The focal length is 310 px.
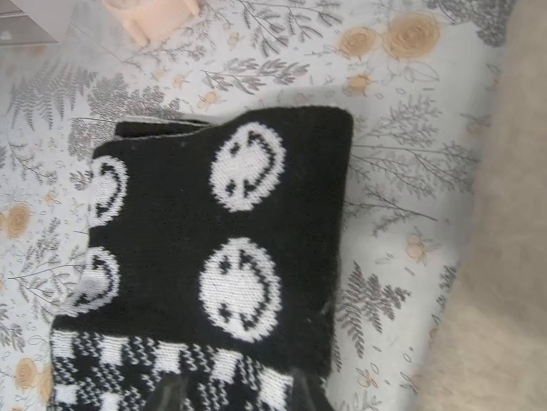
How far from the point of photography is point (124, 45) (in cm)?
35.5

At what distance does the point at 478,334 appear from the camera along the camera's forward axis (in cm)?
17.8

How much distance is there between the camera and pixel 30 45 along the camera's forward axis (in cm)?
40.0

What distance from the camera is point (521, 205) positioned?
18.9cm

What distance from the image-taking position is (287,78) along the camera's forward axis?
0.952 ft

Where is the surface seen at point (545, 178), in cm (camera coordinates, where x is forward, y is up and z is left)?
(18.9, 1.3, -14.6)

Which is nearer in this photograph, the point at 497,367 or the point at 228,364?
the point at 497,367

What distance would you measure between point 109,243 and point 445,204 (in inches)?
10.26

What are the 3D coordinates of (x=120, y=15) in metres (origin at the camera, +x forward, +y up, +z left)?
(0.318, 0.190, 0.166)

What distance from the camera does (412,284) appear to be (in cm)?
22.7

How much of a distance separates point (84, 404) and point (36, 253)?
18.3 centimetres

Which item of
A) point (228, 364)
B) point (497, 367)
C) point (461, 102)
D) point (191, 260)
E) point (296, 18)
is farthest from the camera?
point (296, 18)

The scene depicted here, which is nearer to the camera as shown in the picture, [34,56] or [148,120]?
[148,120]

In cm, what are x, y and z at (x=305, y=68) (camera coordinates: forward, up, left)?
(28.8, 11.5, -2.6)

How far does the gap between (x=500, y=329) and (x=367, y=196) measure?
0.108 metres

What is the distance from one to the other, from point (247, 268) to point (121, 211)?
0.425ft

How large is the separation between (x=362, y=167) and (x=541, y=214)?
106 millimetres

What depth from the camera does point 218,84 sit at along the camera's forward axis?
0.308 meters

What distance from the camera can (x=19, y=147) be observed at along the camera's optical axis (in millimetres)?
361

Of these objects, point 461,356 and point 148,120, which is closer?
point 461,356

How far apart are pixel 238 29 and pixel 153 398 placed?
0.323 m

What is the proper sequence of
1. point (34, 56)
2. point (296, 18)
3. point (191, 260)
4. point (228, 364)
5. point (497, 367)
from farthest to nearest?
point (34, 56)
point (296, 18)
point (191, 260)
point (228, 364)
point (497, 367)

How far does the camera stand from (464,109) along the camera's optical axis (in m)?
0.247
